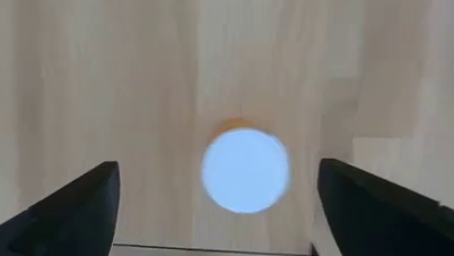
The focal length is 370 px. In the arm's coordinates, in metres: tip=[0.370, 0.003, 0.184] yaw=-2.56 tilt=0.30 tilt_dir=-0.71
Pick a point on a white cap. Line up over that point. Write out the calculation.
White cap: at (246, 168)
Where the gripper would land: (220, 141)
Error right in the image ≈ 0.014 m
Error up in the image ≈ -0.014 m
Image right, in the arm's axes = (cos(yaw), sin(yaw)) = (cos(-2.56), sin(-2.56)) = (-0.836, -0.549)
Image up, in the arm's axes = (-sin(yaw), cos(yaw)) = (0.549, -0.836)
Move = error right · image right + error up · image up = 0.014 · (-0.836, -0.549) + (-0.014) · (0.549, -0.836) = (-0.019, 0.004) m
New position = tip + move = (0.370, 0.003) + (-0.019, 0.004) = (0.351, 0.007) m
Distance to move = √((-0.019)² + 0.004²) = 0.019 m
Lined up before the move (within 0.02 m)? 0.019 < 0.02, so yes
